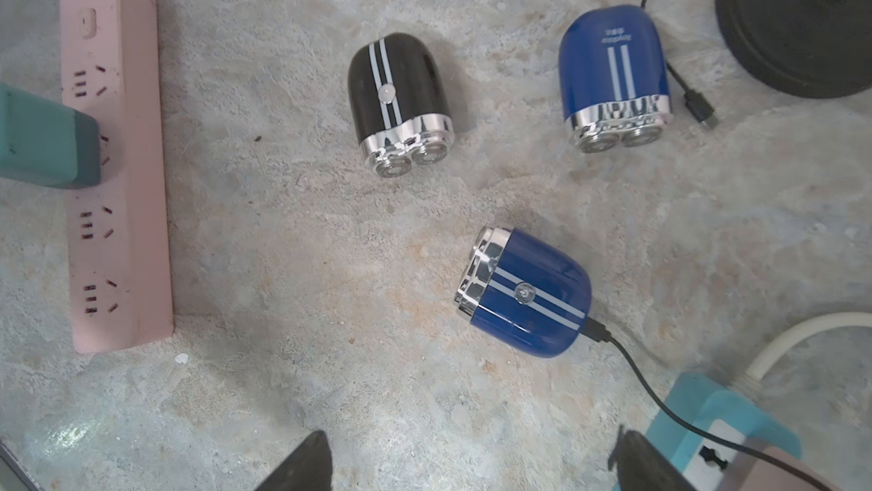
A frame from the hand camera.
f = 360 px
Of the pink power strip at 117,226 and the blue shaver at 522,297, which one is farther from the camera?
The pink power strip
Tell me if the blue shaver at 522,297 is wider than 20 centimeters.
Nope
